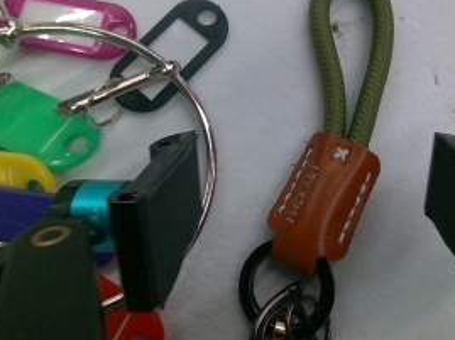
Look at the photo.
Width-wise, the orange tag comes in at 2.3 centimeters.
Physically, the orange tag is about 3.9 centimeters in length.
